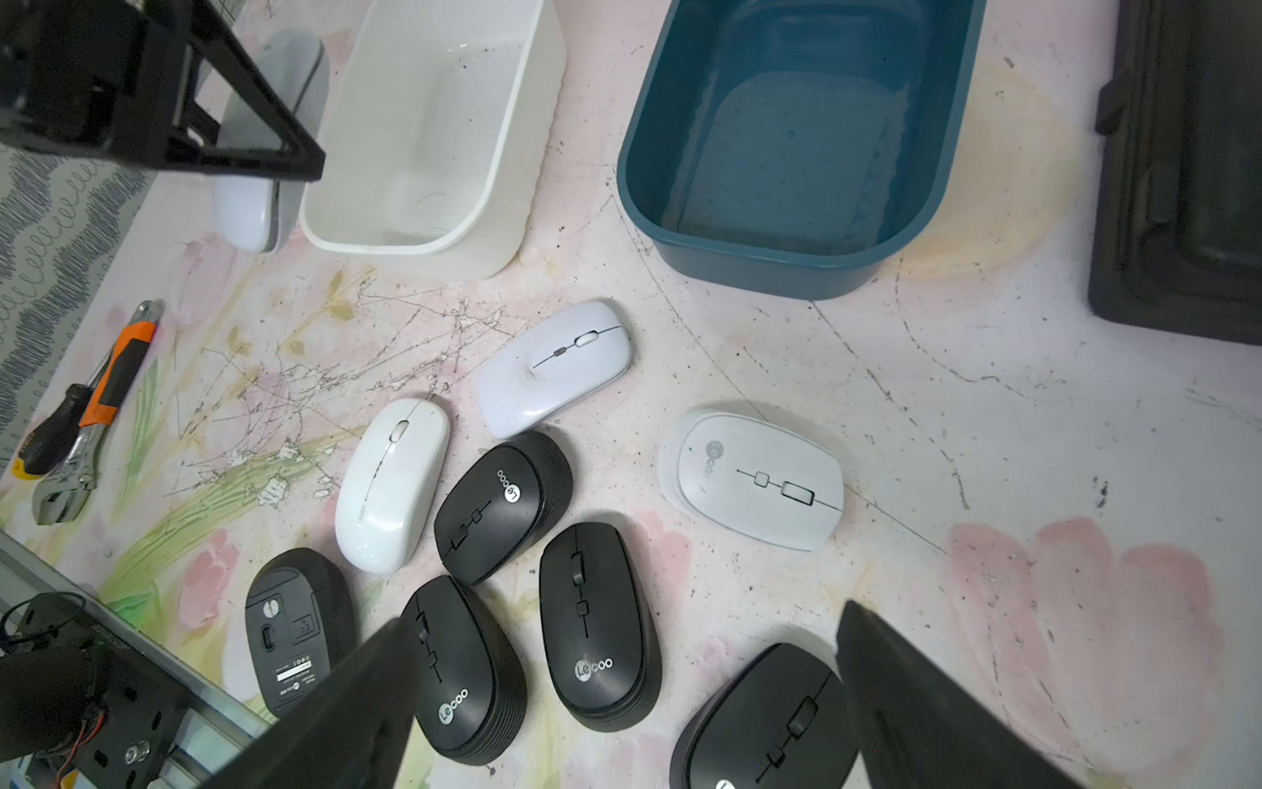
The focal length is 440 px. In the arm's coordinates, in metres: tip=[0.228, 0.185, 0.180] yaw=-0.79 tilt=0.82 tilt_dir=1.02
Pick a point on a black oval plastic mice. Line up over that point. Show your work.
Black oval plastic mice: at (600, 625)
Spot straight below the gripper: (699, 583)
Offset right in the picture ≈ -0.049 m
Offset up in the picture ≈ -0.019 m
Picture right, in the arm's axes = (cos(yaw), sin(yaw)) = (cos(-0.79), sin(-0.79)) = (0.704, -0.710)
Picture up, in the arm's axes = (-sin(yaw), cos(yaw)) = (0.710, 0.704)
Move = offset right × picture right + offset up × picture up = -0.049 × (0.704, -0.710) + (-0.019) × (0.710, 0.704) = (-0.048, 0.021) m
New position = tip + move = (0.228, 0.185) + (-0.048, 0.021) = (0.180, 0.206) m
Distance to move = √((-0.048)² + 0.021²) = 0.052 m
Lined up before the move (within 0.02 m)? 0.052 ≥ 0.02, so no
